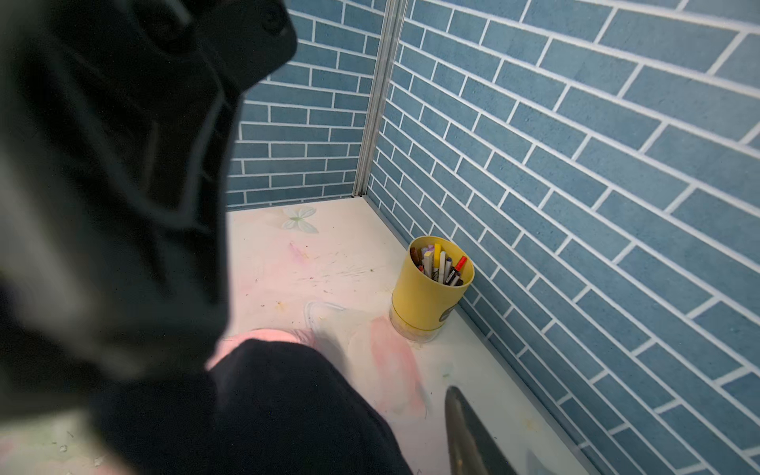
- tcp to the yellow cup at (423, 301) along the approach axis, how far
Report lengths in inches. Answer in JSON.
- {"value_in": 11.3}
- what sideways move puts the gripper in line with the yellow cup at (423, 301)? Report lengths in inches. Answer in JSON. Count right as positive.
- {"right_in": 2.4}
